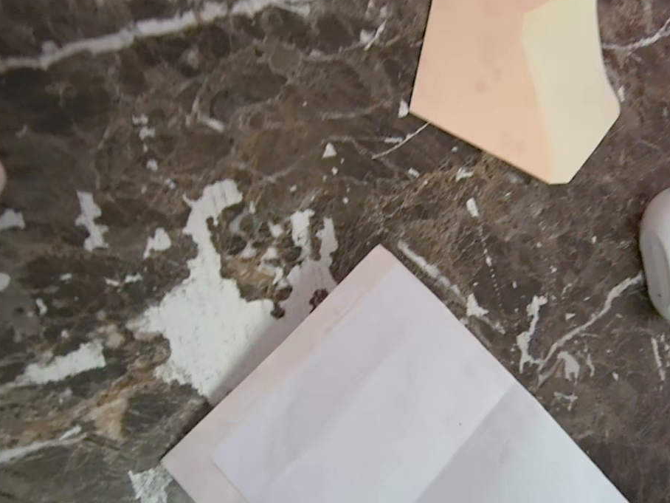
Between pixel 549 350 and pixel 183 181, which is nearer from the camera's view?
pixel 183 181

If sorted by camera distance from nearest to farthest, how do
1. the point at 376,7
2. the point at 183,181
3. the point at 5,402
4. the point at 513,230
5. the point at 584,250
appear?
the point at 5,402
the point at 183,181
the point at 376,7
the point at 513,230
the point at 584,250

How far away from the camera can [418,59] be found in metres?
0.28

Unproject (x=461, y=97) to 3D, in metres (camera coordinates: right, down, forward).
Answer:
(0.076, -0.085, 0.288)

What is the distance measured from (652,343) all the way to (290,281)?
0.32 metres

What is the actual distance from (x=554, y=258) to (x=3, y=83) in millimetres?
296

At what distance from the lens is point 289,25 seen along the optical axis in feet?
0.81

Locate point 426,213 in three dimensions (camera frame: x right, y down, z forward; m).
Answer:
(0.053, -0.020, 0.276)

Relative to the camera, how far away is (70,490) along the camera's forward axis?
0.658 ft

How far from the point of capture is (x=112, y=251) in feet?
0.69

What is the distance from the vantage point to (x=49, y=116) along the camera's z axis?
206mm

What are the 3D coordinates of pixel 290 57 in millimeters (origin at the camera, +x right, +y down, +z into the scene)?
(-19, -85, 246)

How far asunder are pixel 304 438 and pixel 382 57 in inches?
7.26

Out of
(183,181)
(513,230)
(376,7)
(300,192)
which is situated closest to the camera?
(183,181)

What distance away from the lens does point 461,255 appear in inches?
11.23

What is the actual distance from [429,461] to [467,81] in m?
0.20

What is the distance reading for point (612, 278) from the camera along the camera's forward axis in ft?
1.14

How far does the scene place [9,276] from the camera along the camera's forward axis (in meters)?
0.20

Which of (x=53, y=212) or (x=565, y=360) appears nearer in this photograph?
(x=53, y=212)

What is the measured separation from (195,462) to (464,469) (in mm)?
103

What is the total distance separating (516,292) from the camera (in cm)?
30.4

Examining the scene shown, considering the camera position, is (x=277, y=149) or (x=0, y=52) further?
(x=277, y=149)

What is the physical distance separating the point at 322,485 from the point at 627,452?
0.28 meters
